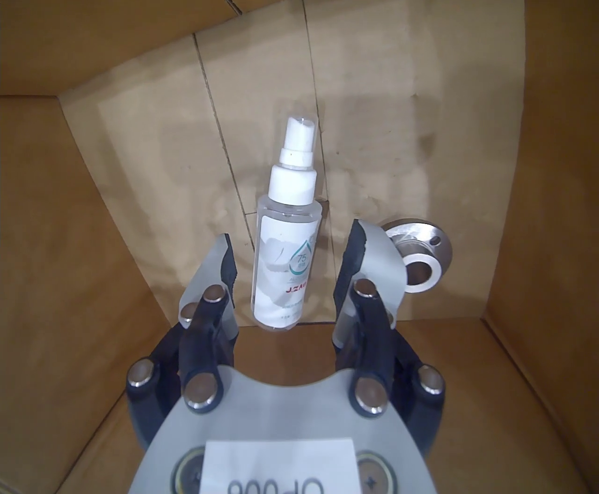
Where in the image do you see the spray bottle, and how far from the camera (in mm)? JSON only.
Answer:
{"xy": [287, 243], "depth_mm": 111}

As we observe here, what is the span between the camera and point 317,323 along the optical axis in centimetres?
19.5

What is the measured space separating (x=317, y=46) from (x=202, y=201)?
122 millimetres

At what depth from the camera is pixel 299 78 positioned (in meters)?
0.121

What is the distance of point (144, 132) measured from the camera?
0.491 ft

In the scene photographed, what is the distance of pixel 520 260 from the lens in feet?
0.381

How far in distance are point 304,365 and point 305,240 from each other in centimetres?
10.3

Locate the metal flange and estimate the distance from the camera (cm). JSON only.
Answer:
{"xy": [423, 238], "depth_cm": 13.9}

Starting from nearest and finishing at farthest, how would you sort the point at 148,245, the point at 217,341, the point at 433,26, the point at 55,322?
the point at 217,341 < the point at 433,26 < the point at 55,322 < the point at 148,245

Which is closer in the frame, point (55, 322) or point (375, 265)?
point (375, 265)

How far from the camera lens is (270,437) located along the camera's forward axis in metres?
0.049

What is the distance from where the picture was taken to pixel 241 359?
17.9 centimetres

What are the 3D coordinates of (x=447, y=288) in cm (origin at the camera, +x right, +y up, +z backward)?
(11.8, -3.5, -16.0)

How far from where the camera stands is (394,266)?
0.304 ft

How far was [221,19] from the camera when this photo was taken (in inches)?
4.44

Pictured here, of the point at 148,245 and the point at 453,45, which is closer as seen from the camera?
the point at 453,45

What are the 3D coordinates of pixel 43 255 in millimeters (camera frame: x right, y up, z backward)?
(-161, -9, -140)

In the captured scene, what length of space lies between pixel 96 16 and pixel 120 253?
0.548 feet

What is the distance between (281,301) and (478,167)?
0.457ft
